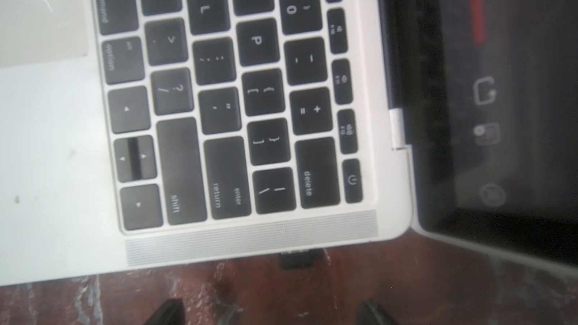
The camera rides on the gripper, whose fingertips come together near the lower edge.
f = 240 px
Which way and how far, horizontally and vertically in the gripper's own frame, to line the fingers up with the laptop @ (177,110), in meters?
Shift 0.039 meters to the left and 0.064 meters up.
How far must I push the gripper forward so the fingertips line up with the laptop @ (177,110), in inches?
That'd be 1.5 inches.
